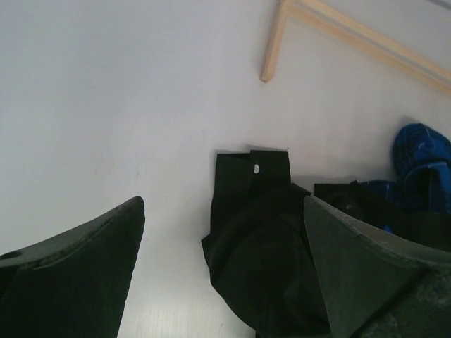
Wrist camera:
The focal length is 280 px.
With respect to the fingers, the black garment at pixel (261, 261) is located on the right.
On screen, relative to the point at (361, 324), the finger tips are higher.
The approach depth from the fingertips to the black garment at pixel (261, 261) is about 3.0 centimeters.
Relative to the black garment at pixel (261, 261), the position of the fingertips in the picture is higher.
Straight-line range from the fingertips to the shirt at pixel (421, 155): 42.9 centimeters.
